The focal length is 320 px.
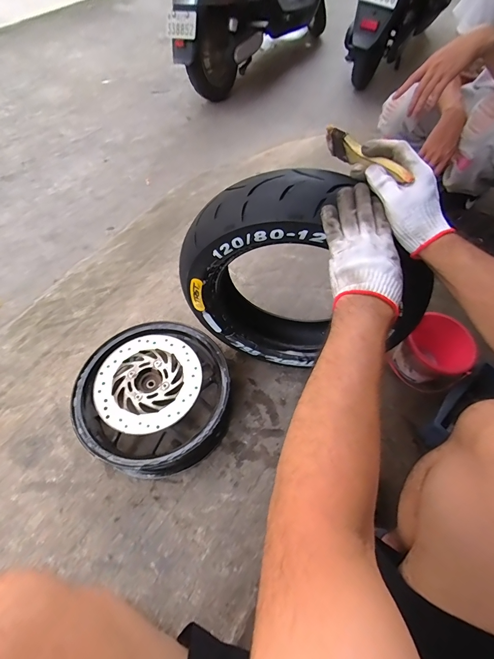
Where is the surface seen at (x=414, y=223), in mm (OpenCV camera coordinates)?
(206, -131, 393)

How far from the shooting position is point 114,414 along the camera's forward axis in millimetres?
617

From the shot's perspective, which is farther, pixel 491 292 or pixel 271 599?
pixel 491 292

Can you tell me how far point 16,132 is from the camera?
1.72m

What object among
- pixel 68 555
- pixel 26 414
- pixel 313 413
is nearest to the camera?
pixel 313 413

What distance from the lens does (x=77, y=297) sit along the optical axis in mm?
1057

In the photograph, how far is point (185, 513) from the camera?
644 mm

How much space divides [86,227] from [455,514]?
1.48 m

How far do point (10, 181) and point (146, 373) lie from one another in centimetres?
137.2

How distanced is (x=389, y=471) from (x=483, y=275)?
1.593 ft

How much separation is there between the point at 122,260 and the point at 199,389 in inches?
28.27

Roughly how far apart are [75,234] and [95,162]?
0.51 meters

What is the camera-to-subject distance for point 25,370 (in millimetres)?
898

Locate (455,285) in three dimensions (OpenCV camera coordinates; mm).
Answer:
(248, -53, 380)

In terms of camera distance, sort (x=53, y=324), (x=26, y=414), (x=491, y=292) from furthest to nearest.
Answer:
1. (x=53, y=324)
2. (x=26, y=414)
3. (x=491, y=292)

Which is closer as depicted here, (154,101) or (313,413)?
(313,413)

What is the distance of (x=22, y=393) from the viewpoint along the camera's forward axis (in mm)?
849

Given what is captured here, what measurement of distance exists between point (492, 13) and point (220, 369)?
3.891 feet

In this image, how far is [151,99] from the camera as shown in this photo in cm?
200.8

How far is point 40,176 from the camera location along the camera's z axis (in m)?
1.47

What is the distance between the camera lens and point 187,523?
2.079 ft

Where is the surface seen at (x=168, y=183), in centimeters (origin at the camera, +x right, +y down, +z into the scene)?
(-37.7, -70.1, 153.1)

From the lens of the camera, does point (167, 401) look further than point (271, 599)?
Yes
